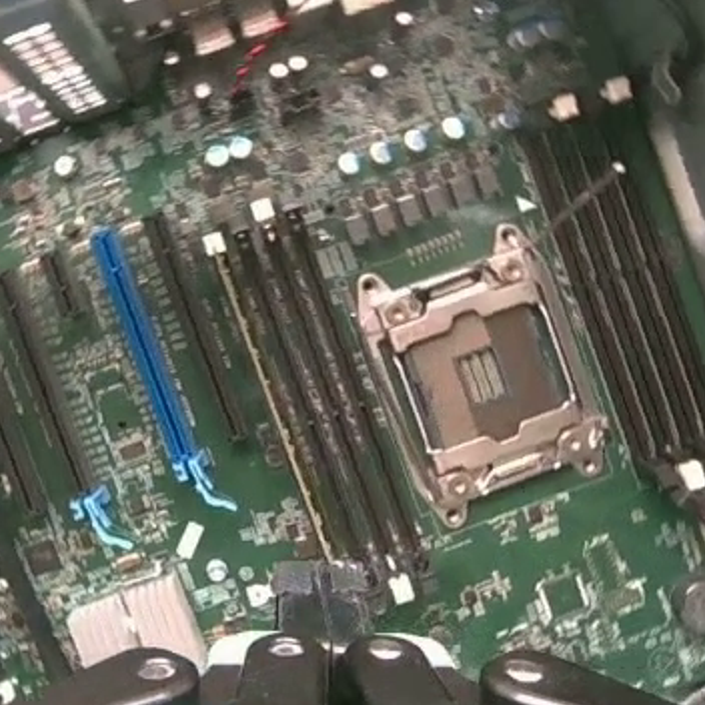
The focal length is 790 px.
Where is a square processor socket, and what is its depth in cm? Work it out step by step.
Position in the image: (479, 367)
Edge pixels: (445, 275), (520, 482)
Span in pixels = sqrt((520 - 445)^2 + (482 - 275)^2) = 220 px
Real span ≈ 8.3 cm
Distance = focal length * real span / span in pixels = 790 * 8.3 / 220 = 29.8 cm
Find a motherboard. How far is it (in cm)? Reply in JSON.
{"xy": [351, 307], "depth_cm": 30.1}
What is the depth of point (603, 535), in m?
0.305
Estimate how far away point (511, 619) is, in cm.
30.5
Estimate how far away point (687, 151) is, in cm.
28.8
